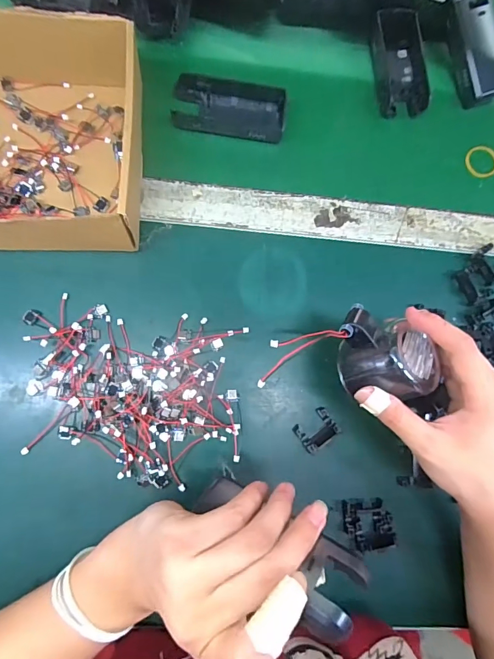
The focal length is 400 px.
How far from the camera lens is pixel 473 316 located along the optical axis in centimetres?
39.1

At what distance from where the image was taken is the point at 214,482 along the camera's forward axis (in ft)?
1.165

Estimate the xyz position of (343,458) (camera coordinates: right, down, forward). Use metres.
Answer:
(0.088, 0.118, 0.367)

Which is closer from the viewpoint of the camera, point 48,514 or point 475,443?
point 475,443

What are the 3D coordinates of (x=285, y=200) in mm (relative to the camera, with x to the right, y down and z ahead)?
(37, -125, 392)

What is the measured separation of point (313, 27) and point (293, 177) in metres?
0.158

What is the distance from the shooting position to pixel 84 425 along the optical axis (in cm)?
34.6

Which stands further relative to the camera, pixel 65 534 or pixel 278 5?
pixel 278 5

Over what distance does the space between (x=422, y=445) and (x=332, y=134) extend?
1.065 ft

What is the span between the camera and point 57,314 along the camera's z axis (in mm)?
356

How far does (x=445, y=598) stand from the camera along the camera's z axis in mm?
358

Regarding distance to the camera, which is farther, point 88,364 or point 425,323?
point 88,364

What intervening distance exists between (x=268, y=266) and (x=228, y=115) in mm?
162

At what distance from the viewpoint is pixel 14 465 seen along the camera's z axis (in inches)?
13.42

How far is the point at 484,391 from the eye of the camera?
10.36 inches

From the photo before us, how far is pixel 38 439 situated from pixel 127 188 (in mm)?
223

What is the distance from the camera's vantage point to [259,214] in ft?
1.267

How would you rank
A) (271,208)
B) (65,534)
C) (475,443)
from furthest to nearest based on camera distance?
(271,208) → (65,534) → (475,443)

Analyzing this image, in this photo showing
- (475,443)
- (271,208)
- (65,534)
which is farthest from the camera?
(271,208)

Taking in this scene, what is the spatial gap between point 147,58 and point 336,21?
201 mm

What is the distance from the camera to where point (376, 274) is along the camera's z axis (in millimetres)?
394

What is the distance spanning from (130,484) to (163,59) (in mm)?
406

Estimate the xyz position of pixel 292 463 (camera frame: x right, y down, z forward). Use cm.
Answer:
(4.1, 12.1, 36.2)
